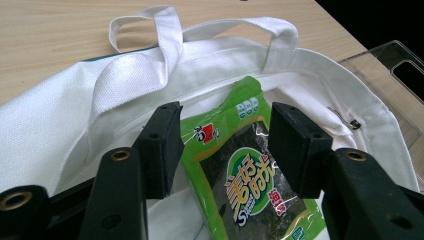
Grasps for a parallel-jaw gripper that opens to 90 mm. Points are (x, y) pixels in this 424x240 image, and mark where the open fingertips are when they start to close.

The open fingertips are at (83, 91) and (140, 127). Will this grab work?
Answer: Yes

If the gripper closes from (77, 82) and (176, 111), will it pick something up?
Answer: Yes

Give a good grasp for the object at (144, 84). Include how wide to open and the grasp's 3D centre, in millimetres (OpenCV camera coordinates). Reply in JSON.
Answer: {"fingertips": [[90, 72], [162, 121]], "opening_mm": 51, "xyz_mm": [-52, -14, 135]}

